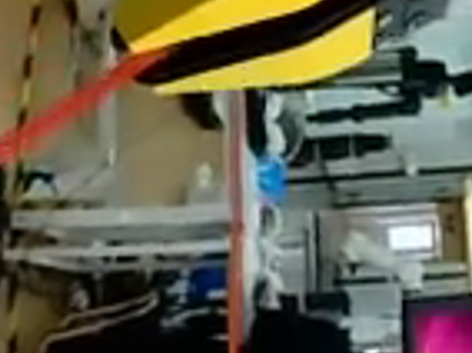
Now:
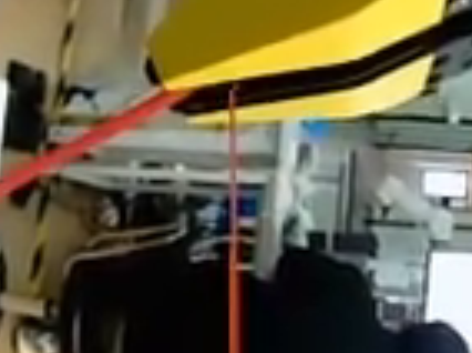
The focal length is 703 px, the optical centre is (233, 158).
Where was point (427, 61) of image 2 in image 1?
[369, 15]
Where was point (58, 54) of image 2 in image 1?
[13, 141]
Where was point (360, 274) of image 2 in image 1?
[336, 329]
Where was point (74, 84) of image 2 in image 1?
[32, 169]
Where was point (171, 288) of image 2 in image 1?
out of view
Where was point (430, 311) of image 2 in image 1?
out of view
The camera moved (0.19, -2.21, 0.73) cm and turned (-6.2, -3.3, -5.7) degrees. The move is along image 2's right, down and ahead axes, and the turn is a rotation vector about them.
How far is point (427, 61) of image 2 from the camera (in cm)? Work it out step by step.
Same point in image 1: (369, 15)
Lens distortion: too large to triangulate
Estimated depth ≈ 12.1 cm
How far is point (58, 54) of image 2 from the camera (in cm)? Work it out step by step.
Same point in image 1: (13, 141)
Lens distortion: too large to triangulate
Estimated depth ≈ 210.0 cm
